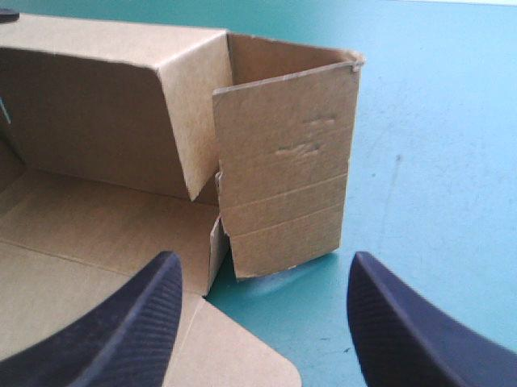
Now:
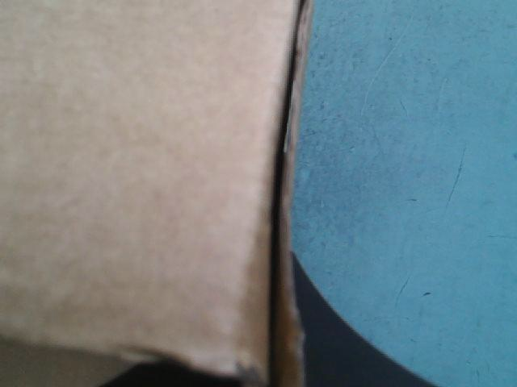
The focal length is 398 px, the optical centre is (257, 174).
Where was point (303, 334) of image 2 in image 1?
on the gripper
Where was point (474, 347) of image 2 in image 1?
[330, 266]
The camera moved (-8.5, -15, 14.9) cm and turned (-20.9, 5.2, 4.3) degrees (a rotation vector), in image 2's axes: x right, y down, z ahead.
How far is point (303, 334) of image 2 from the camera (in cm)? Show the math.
Same point in image 1: it moves with the camera, so can't triangulate
Depth by eye ≈ 7.7 cm
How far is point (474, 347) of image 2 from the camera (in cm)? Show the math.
Same point in image 1: (330, 266)
Lens distortion: small
With the camera's turn undone = (330, 266) rotated by (20.9, -5.2, -4.3) degrees = (293, 114)
Shift in y = 114 - 347 = -233 px
Pixels from centre = 114 - 174 = -60 px
Depth = (focal length × move down - pixels from centre × move ahead) / shift = (398 × (-15) - (-60) × 14.9) / (-233) = (-5970 - (-894)) / (-233) = -5076 / (-233) = 21.8 cm
